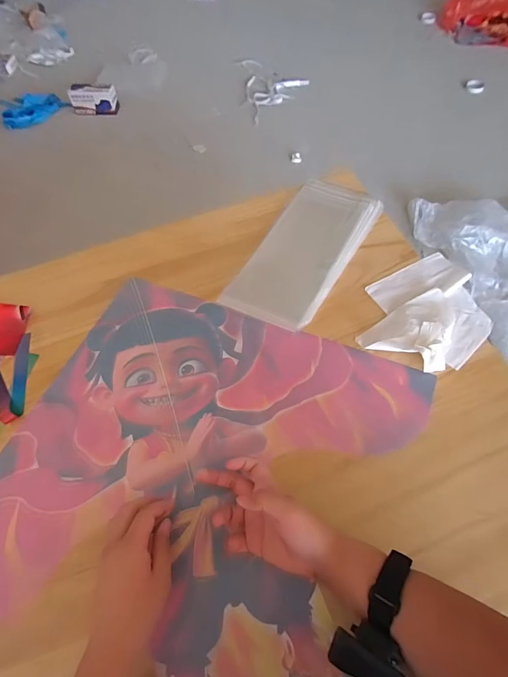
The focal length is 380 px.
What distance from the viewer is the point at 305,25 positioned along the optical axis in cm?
207.2

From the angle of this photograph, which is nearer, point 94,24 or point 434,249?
point 434,249

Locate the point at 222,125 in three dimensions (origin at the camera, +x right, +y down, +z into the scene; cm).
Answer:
(-14.2, -95.1, 175.4)

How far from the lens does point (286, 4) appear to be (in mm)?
2198

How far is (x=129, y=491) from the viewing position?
488 mm

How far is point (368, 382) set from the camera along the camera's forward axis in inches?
21.67

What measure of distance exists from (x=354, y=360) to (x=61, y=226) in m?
1.545

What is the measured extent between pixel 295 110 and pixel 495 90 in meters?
0.817

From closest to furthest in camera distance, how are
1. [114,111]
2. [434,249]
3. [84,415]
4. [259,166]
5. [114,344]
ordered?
[84,415], [114,344], [434,249], [259,166], [114,111]

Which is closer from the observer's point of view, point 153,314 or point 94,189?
point 153,314

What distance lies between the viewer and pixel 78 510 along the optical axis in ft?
1.567

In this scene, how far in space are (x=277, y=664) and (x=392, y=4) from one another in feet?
9.282

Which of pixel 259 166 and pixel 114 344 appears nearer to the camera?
pixel 114 344

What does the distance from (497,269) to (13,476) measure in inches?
53.90

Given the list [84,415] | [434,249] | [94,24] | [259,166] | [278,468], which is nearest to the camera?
[278,468]

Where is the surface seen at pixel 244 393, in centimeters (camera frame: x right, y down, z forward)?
(-1.5, 8.1, 55.5)

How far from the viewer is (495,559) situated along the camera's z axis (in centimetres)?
43.0

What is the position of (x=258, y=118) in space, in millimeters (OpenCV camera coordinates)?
(20, -976, 1748)

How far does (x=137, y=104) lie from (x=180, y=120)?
24.3 cm

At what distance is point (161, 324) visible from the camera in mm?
622

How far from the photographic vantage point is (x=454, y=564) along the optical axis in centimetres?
42.0

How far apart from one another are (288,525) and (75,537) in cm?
27.6

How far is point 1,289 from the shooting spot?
26.12 inches
